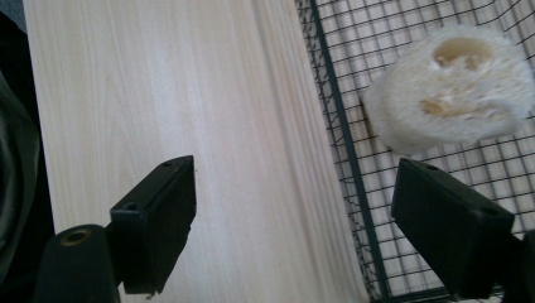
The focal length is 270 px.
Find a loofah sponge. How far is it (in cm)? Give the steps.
Position in the image: (449, 95)
Edge pixels: (433, 32), (462, 142)
Apparent span = √((462 − 433)² + (142 − 32)²) = 114 px
True span ≈ 5.8 cm
Depth = focal length × true span ÷ apparent span = 270 × 5.8 ÷ 114 = 13.7 cm
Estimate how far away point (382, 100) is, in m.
0.15
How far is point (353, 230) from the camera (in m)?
0.21
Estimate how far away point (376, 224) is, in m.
0.20
